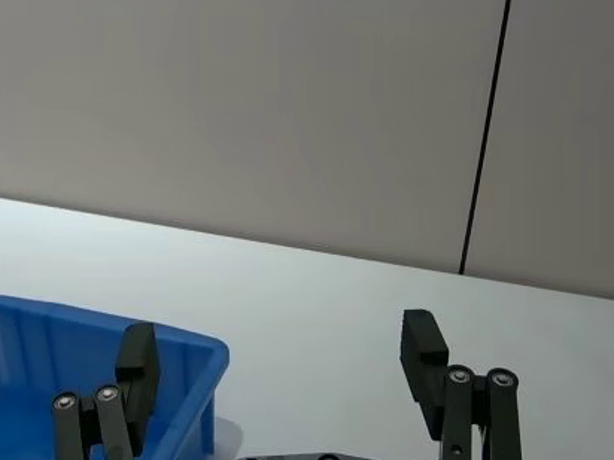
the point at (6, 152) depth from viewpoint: 65.4 cm.
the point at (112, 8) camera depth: 54.8 cm.
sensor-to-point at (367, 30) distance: 50.8 cm.
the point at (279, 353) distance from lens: 46.5 cm.
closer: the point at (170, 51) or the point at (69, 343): The point at (69, 343).
